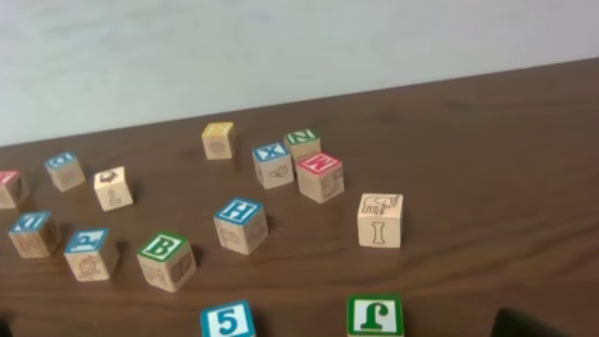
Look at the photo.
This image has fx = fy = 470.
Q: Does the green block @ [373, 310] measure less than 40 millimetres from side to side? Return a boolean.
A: true
